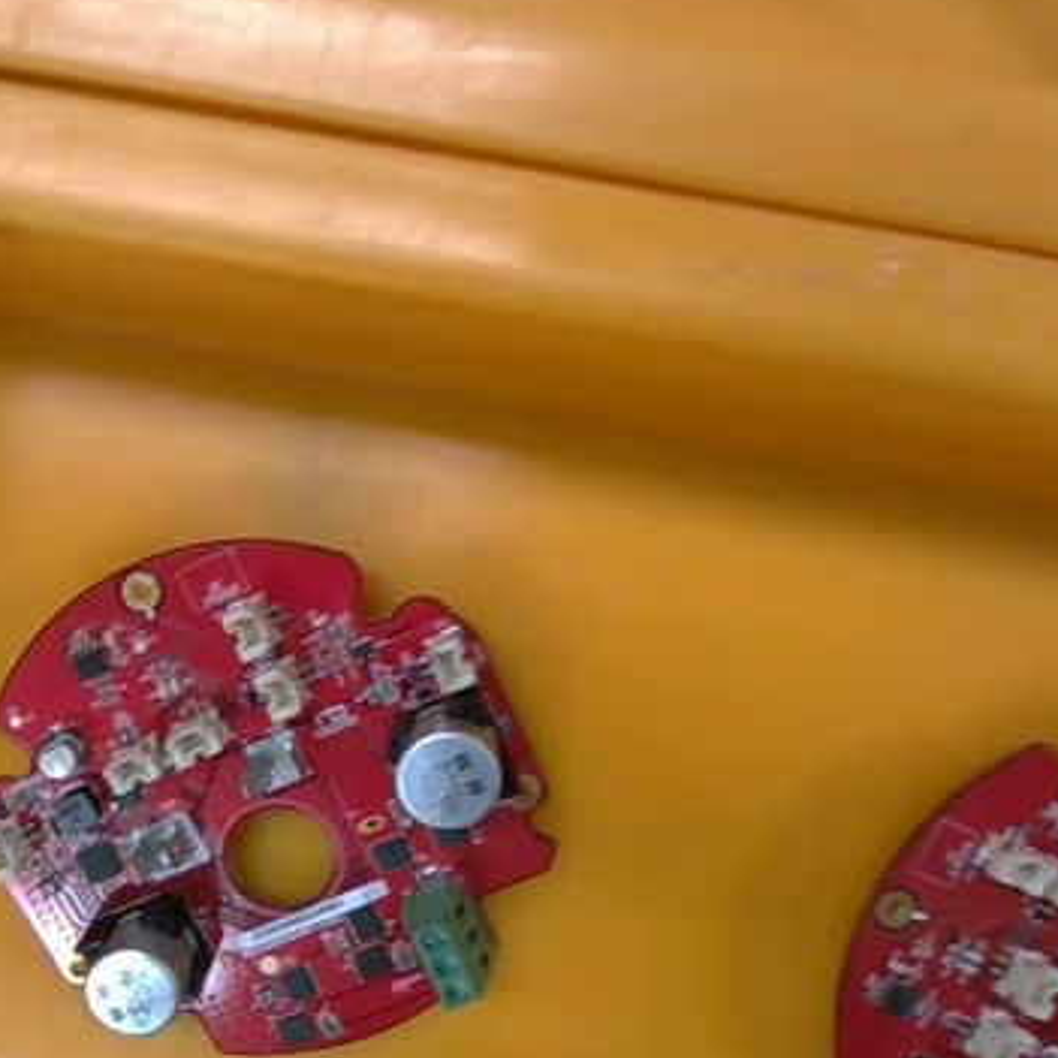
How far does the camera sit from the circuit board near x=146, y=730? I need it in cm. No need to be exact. 19
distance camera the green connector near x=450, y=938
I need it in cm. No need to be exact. 19
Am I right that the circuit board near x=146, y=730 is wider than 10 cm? No
